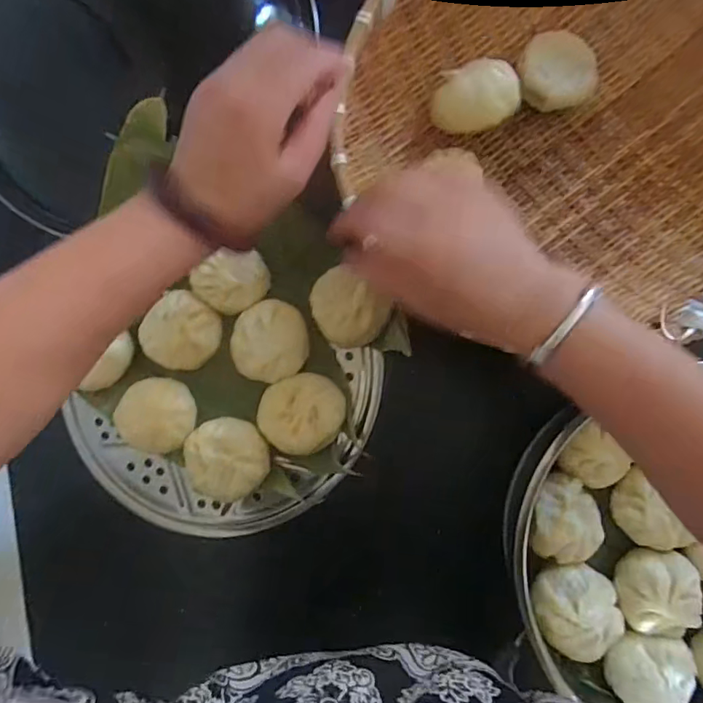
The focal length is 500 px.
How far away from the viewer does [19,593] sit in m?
0.495

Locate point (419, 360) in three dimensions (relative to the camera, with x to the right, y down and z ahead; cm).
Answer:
(7.4, 1.0, 54.6)

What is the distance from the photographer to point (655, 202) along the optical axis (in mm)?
452

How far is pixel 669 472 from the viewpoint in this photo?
0.924 ft

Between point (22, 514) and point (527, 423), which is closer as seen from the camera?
point (527, 423)

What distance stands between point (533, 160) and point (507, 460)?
0.934 ft

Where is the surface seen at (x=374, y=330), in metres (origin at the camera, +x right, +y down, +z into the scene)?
(0.020, -0.019, 0.446)

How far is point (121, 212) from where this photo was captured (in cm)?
27.5

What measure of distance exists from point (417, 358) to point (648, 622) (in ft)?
1.007

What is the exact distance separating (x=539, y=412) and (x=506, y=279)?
0.207 m

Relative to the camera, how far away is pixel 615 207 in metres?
0.459

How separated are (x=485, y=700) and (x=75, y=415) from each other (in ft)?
1.400

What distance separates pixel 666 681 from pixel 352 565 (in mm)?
295

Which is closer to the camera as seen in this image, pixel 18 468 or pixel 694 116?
pixel 694 116

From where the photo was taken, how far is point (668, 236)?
43.9cm

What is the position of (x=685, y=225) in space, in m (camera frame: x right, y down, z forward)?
(0.293, -0.111, 0.438)

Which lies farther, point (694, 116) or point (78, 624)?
point (78, 624)

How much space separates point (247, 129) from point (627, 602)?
0.459 meters

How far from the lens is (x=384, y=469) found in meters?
0.560

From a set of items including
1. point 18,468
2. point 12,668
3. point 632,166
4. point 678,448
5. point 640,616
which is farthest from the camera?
point 18,468

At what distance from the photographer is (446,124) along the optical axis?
435mm

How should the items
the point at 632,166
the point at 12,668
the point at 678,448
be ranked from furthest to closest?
the point at 632,166, the point at 678,448, the point at 12,668

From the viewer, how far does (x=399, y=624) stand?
1.661ft
